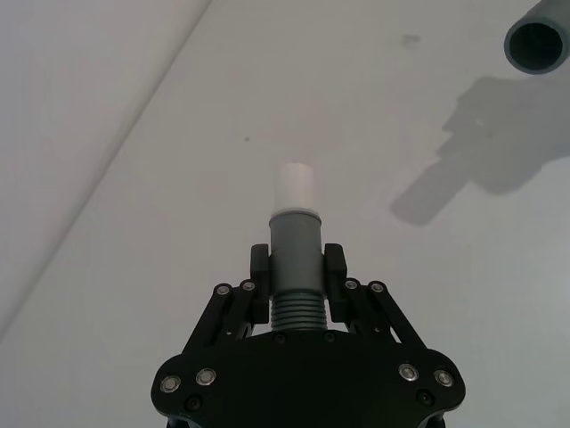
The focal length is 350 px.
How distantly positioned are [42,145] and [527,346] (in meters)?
0.426

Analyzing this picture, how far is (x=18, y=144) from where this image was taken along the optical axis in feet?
1.052

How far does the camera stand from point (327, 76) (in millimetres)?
342

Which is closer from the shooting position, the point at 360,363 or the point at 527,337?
the point at 360,363

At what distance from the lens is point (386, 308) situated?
134mm

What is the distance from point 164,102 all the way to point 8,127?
14.6cm

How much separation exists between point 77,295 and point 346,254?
24.1 cm

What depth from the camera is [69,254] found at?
0.337m

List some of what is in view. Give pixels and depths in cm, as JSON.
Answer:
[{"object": "cuff", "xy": [533, 41], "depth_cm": 23.1}]

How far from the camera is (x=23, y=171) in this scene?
330mm

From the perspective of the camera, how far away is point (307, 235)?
0.161 meters

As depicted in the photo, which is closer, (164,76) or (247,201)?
(247,201)

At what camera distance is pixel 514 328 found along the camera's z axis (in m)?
0.203

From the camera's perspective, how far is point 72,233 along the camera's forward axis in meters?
0.349

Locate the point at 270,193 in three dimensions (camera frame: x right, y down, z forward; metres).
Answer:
(-0.014, -0.013, 0.299)

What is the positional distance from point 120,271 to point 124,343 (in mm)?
64

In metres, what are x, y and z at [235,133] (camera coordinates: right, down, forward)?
(-0.050, -0.073, 0.342)

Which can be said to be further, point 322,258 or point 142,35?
point 142,35
